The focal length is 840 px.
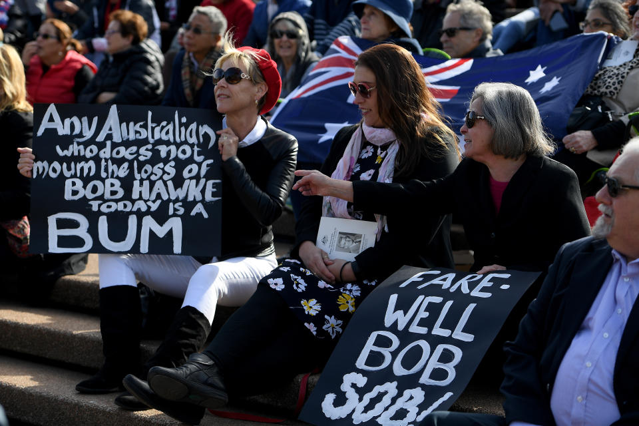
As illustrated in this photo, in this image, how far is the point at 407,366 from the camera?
3.38m

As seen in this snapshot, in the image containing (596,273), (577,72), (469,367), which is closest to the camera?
(596,273)

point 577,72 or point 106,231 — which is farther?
point 577,72

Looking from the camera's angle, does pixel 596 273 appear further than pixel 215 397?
No

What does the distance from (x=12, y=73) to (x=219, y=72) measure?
1.64 m

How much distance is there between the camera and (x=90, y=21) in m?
9.95

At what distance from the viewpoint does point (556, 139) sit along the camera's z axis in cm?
496

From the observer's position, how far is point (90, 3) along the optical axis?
418 inches

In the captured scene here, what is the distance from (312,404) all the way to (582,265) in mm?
1260

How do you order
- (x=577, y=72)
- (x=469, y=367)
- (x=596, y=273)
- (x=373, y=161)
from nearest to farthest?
(x=596, y=273), (x=469, y=367), (x=373, y=161), (x=577, y=72)

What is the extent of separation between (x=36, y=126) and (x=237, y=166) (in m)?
1.17

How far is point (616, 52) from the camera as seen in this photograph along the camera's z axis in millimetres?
5180

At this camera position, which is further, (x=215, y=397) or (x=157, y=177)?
(x=157, y=177)

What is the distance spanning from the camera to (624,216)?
2.64 m

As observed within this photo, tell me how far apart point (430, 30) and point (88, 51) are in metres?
4.36

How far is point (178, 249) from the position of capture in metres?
4.30

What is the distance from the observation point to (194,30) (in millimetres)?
7211

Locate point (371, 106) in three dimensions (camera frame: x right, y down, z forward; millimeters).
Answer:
(254, -520, 4109)

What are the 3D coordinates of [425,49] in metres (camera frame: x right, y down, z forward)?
(0.75, -1.16, 6.00)

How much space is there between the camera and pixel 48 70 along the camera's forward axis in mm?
8227

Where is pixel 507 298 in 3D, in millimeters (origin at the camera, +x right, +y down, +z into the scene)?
(753, 343, 3383)

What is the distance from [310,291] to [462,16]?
10.3 ft

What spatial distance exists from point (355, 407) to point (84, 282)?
238 centimetres
